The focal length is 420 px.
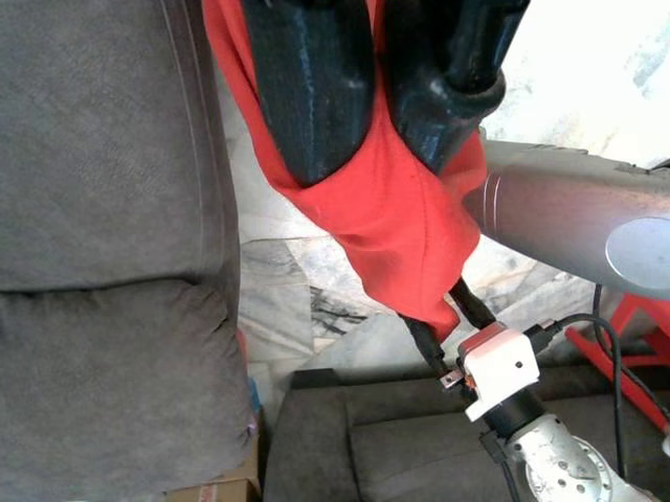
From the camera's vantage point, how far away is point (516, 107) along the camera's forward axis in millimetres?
870

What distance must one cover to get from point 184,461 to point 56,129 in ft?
1.277

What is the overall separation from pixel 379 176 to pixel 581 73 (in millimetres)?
988

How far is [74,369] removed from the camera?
441 mm

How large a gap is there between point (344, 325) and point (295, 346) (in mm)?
162

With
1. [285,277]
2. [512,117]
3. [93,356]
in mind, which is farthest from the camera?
[285,277]

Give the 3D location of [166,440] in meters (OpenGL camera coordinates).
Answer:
(-0.194, -0.218, -0.471)

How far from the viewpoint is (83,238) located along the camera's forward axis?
1.450 feet

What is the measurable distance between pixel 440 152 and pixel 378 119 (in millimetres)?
11

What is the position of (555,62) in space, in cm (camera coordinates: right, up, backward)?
(44.0, 37.9, -82.4)

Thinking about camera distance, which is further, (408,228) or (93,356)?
(93,356)

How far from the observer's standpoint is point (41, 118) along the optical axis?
14.29 inches

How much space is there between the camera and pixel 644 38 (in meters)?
0.819

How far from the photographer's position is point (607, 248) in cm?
26.4

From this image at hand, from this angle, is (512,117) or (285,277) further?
(285,277)

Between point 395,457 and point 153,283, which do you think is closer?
point 153,283

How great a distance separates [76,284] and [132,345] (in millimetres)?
108

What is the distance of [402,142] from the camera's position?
64 millimetres

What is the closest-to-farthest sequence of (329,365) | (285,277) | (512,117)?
(512,117), (285,277), (329,365)

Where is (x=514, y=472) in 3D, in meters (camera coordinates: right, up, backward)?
(0.132, -0.164, -0.304)

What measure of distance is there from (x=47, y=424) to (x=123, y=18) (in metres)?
0.416

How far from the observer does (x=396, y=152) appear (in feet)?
0.212

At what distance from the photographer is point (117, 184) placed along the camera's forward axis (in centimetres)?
41.8
